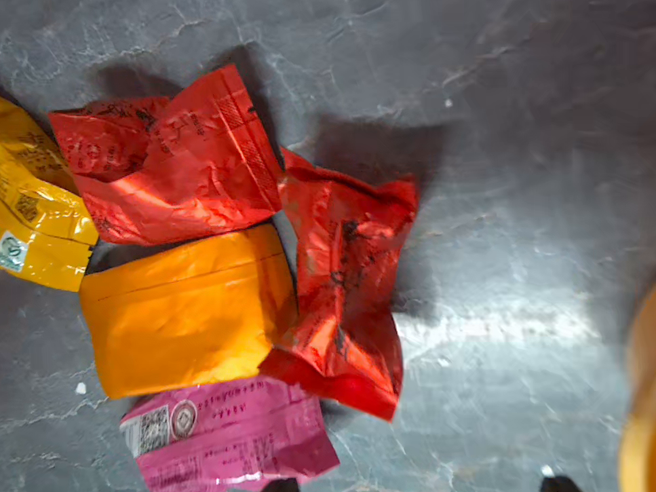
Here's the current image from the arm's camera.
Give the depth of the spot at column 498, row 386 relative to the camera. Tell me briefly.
The spot at column 498, row 386 sits about 181 millimeters away.
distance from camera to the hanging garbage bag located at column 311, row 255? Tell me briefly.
I can't spot any hanging garbage bag.
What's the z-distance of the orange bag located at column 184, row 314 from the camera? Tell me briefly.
I'd say 204 millimeters.
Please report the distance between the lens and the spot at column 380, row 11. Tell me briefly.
165 millimeters.
